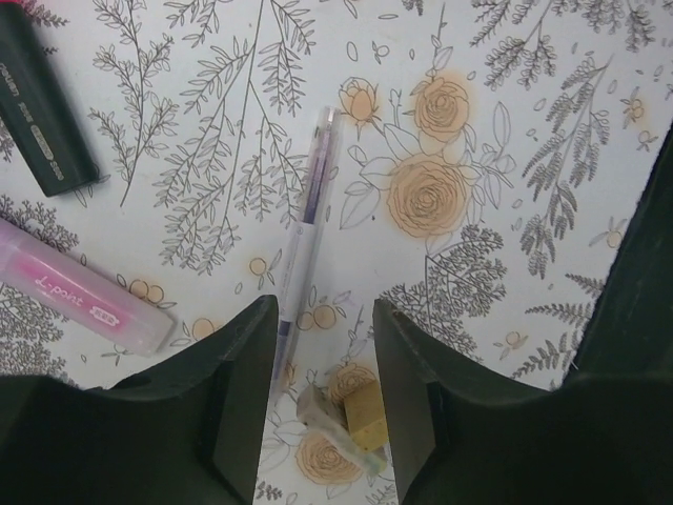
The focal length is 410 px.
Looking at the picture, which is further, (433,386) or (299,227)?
(299,227)

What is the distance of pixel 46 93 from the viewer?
0.167m

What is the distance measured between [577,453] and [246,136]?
0.179m

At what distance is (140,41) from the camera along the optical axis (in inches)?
6.95

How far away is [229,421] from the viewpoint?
0.080 meters

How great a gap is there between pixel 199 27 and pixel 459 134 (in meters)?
0.126

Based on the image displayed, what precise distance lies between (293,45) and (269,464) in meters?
0.212

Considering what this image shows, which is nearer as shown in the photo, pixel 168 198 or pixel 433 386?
pixel 433 386

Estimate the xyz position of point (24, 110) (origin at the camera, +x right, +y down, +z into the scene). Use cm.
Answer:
(-12.3, -5.9, 16.5)

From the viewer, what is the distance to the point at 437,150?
196 mm

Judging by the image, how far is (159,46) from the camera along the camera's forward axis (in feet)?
0.582

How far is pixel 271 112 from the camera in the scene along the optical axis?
0.187 metres

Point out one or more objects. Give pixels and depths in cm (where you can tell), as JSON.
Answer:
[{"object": "clear lilac pen", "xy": [304, 216]}, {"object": "pink tube", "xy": [84, 300], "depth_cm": 18.2}]

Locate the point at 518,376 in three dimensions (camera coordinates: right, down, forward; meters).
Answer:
(0.105, 0.066, 0.225)

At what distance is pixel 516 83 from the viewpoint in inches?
7.59

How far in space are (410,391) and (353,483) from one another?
0.588 feet

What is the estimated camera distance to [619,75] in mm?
196

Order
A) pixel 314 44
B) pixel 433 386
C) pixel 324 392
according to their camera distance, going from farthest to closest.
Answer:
1. pixel 324 392
2. pixel 314 44
3. pixel 433 386
